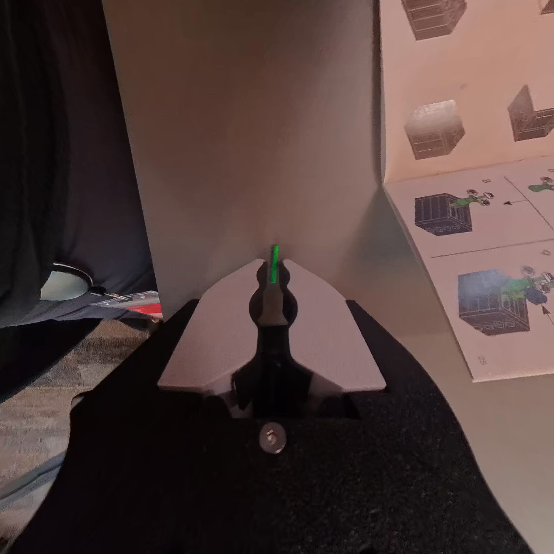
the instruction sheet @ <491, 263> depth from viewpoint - 10 cm.
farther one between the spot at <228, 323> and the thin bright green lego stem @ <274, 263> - The thin bright green lego stem @ <274, 263>.
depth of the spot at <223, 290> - 10 cm.
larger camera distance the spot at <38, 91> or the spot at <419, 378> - The spot at <38, 91>.
